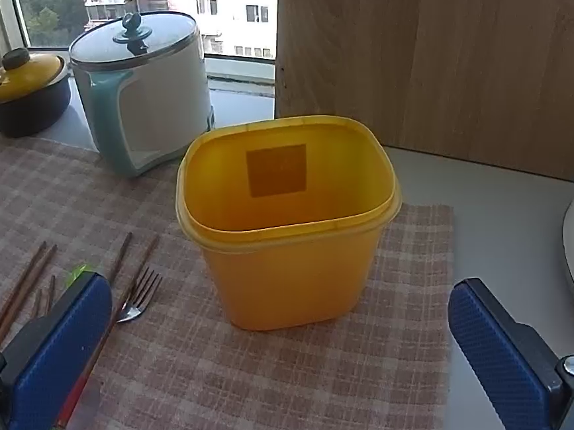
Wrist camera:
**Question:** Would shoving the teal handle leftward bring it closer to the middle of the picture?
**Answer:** no

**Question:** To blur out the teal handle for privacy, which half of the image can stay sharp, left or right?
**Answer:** right

